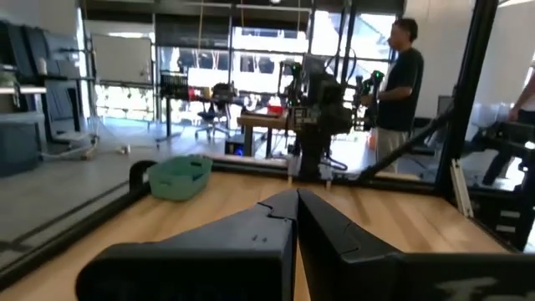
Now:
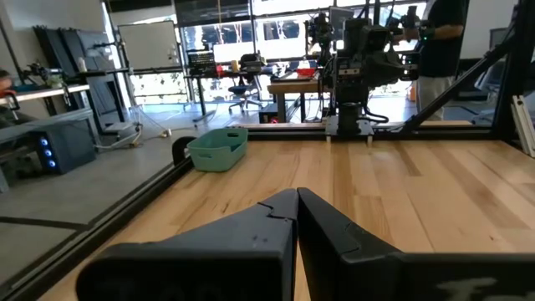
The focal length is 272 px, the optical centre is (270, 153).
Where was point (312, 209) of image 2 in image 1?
on the gripper
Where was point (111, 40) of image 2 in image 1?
[81, 47]
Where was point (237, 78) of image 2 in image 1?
[208, 103]
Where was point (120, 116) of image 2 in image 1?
[76, 125]
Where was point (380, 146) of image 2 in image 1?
[338, 192]
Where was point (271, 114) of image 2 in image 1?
[237, 145]
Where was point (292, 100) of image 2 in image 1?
[259, 133]
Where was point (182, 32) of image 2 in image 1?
[159, 51]
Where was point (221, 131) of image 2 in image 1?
[184, 159]
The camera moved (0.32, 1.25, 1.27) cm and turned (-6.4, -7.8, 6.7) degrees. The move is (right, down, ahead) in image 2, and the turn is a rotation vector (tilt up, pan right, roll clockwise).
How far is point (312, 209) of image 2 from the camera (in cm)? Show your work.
Same point in image 1: it moves with the camera, so can't triangulate
Estimated depth ≈ 8.3 cm
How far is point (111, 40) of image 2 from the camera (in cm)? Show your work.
Same point in image 1: (81, 47)
Lens distortion: small
Without the rotation = (81, 47) rotated by (6.4, 7.8, -6.7) degrees = (113, 41)
Parallax in x = 113 - 111 = 2 px, too small to triangulate
Estimated depth ≈ 415.4 cm
